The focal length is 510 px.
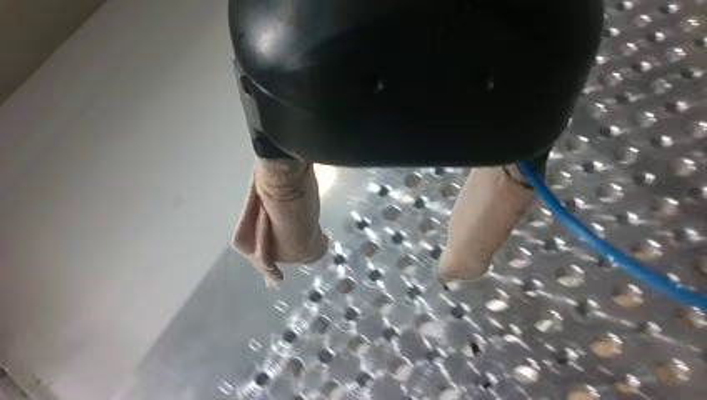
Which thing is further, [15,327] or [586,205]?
[15,327]

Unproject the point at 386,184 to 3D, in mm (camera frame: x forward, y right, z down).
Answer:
(243, 13, -15)

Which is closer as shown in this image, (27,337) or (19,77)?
(27,337)

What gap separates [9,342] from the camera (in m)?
1.253

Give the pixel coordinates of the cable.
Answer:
(601, 250)

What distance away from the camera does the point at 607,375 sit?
169mm

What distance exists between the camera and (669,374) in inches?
6.45

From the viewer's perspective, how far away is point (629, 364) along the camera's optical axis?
0.555 ft

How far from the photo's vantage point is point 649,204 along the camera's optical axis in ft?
0.644

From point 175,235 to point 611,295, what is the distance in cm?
122.9

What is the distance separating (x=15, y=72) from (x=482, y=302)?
94.50 inches

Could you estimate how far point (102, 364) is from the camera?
45.52 inches

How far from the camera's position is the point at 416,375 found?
0.621 ft

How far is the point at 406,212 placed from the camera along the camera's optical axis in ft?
0.757

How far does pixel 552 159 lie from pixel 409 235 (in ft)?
0.231

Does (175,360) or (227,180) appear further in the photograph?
(227,180)

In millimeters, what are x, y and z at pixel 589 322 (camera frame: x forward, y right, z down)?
(180, 81, 38)

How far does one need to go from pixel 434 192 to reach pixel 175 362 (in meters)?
0.139
